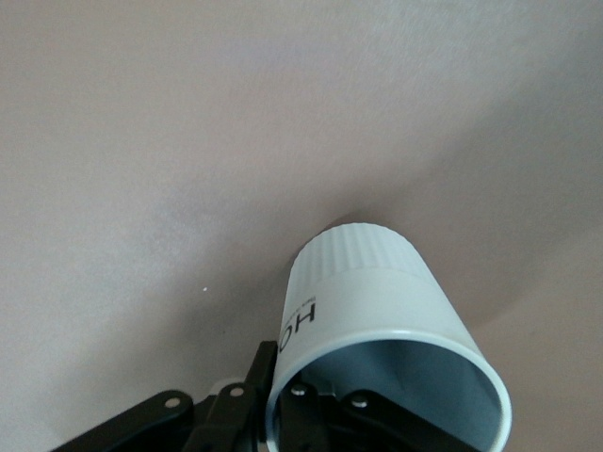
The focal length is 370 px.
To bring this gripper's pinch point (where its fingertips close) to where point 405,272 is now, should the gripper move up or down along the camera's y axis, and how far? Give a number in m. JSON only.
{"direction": "up", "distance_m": 0.042}

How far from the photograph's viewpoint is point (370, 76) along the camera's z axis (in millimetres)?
181

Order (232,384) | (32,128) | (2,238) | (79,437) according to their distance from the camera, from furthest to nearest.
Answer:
(2,238) > (32,128) > (232,384) > (79,437)

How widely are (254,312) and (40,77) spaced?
17.5cm

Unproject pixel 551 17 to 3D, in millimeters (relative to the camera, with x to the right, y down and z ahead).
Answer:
(113, -96, 165)

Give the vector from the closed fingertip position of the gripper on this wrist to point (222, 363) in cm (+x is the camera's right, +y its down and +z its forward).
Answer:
(-4.1, 2.8, 6.9)

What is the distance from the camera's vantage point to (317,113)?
0.189 m

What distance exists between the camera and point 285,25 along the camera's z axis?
0.179m

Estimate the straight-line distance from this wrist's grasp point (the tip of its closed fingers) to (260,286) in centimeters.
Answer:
6.0

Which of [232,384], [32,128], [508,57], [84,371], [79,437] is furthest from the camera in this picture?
[84,371]

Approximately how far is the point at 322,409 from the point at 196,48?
0.177m

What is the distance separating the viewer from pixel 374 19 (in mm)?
174

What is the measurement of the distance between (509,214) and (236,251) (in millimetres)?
151

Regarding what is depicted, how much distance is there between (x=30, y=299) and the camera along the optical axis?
0.768ft

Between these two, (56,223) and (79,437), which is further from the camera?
(56,223)

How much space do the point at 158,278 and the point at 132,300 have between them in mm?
25

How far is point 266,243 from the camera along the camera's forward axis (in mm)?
210

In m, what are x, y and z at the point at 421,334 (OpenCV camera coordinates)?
(0.035, 0.032, 0.108)

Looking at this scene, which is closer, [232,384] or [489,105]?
[232,384]

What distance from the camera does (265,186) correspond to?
0.202 m

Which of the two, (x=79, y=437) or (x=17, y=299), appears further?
(x=17, y=299)

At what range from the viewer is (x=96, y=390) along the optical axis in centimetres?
25.0

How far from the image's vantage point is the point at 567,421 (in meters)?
0.221

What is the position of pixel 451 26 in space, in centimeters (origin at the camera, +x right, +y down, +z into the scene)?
(7.0, -9.5, 17.1)

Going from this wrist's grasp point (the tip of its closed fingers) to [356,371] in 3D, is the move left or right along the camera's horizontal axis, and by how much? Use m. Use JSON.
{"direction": "right", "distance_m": 0.039}

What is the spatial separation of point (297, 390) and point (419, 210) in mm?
120

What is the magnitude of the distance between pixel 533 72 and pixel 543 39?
0.047 ft
